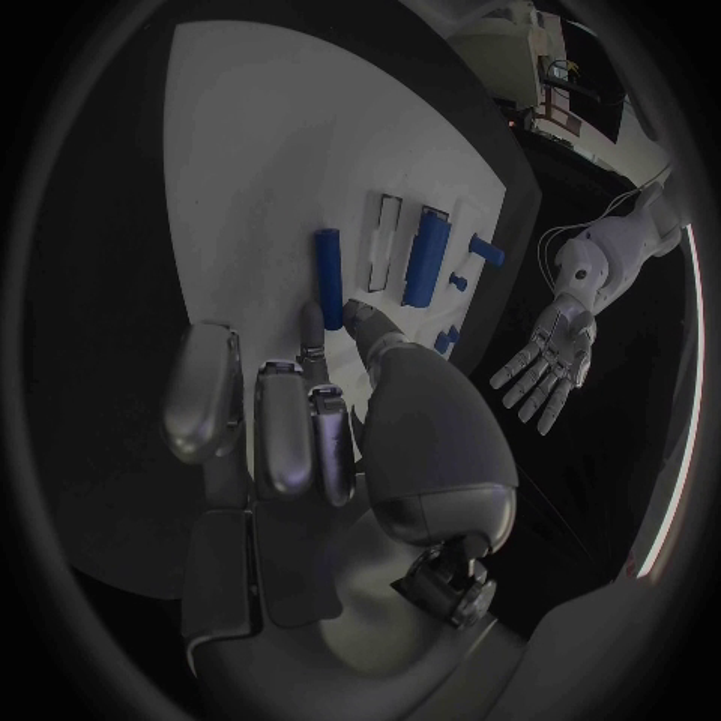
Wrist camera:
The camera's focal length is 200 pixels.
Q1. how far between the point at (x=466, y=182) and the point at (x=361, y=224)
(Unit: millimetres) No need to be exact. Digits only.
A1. 155

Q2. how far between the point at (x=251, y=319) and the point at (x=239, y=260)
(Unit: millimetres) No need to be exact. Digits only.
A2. 32

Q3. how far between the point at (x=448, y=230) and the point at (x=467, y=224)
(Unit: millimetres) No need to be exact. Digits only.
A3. 113

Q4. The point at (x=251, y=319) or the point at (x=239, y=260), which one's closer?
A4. point at (x=239, y=260)

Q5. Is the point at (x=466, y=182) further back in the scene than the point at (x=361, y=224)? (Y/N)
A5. Y

